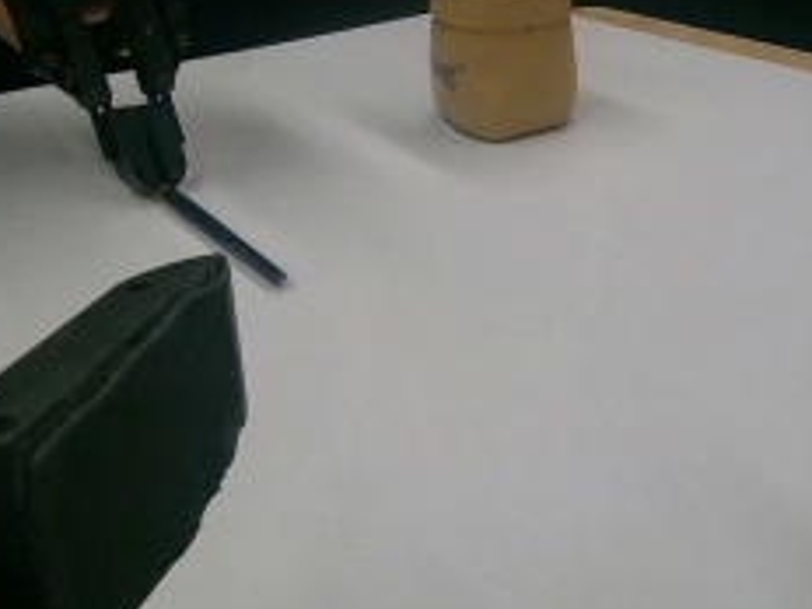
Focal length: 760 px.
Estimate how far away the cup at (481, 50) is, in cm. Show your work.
True size ≈ 7.1 cm
Opposite edges: (432, 50), (572, 50)
Apparent size = 572 - 432 = 140 px
Depth = focal length · true size / apparent size = 760 · 7.1 / 140 = 38.5 cm
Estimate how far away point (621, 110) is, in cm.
43.0
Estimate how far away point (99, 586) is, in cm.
6.1
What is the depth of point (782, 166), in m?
0.352
